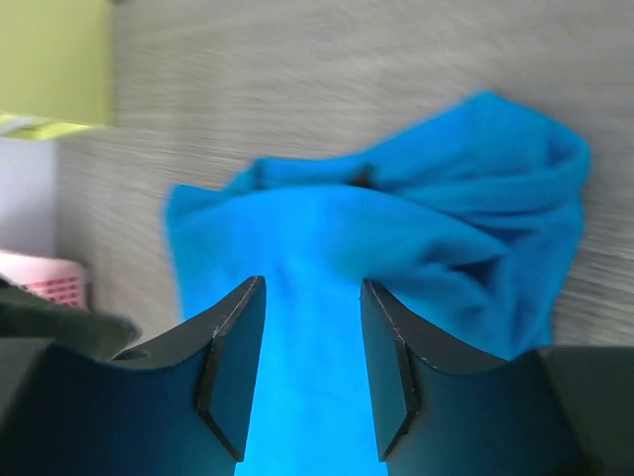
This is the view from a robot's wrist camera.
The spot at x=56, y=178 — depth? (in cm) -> 59.0 cm.
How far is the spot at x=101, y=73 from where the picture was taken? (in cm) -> 41.8 cm.
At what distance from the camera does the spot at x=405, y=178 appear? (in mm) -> 181 mm.
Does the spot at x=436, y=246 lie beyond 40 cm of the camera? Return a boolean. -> False
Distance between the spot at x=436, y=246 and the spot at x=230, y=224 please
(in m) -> 0.127 m.
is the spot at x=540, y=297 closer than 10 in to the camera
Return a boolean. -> True
